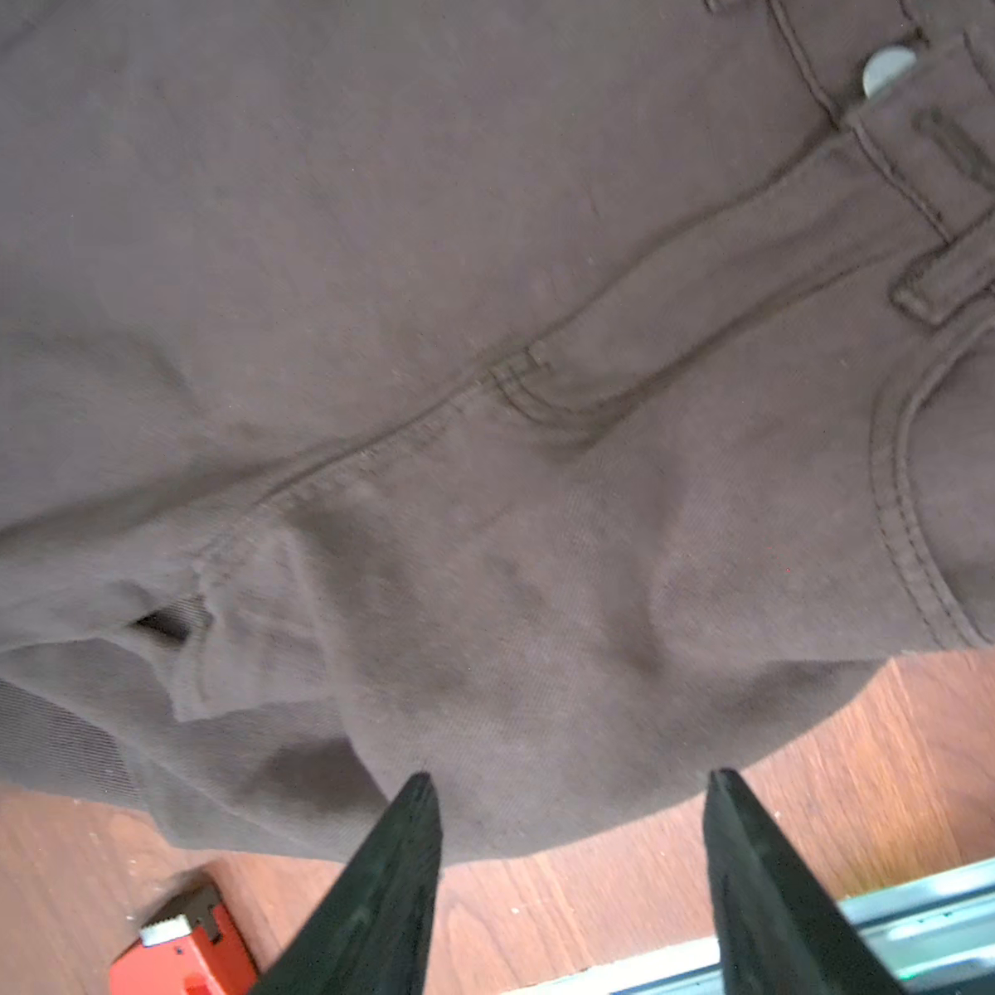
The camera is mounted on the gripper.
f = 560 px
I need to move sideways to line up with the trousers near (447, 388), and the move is 0.05m left.
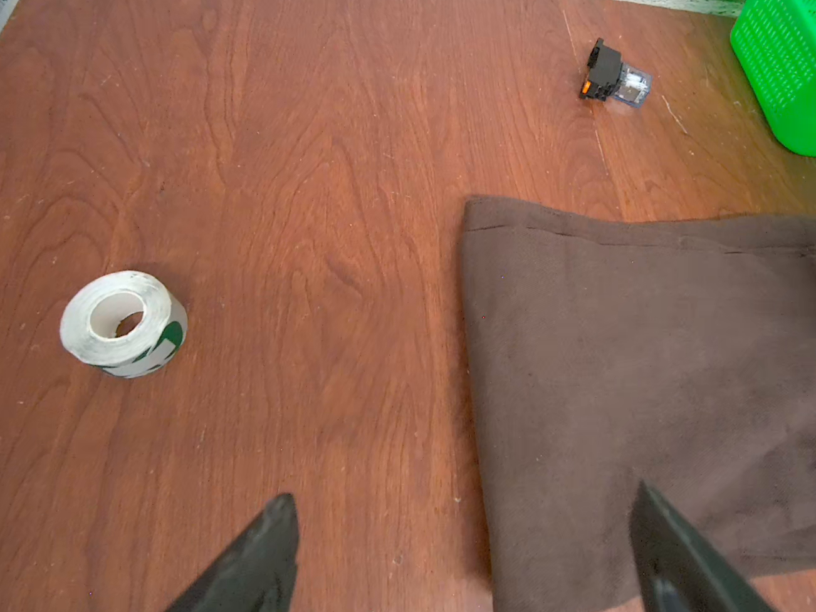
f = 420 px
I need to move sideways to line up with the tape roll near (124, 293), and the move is 0.20m left.
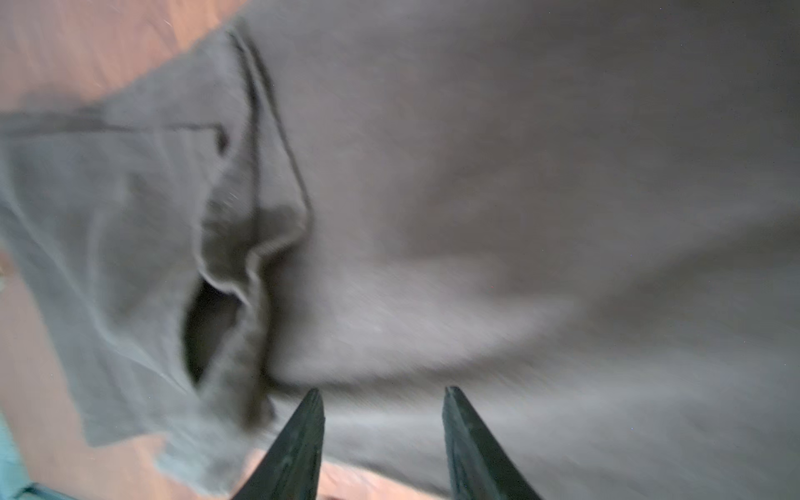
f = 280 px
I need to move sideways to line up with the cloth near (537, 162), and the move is 0.06m right.
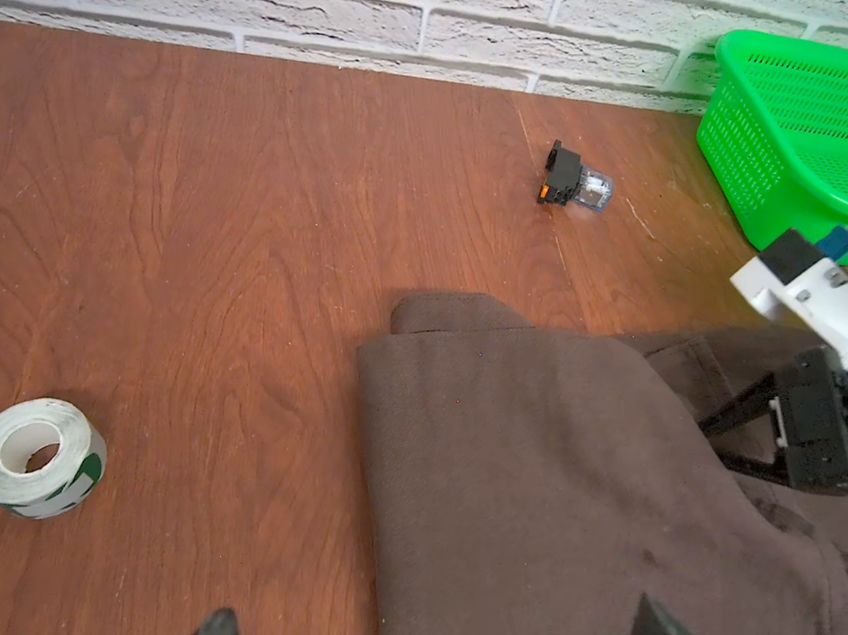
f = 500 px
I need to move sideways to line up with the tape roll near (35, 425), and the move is 0.21m left.
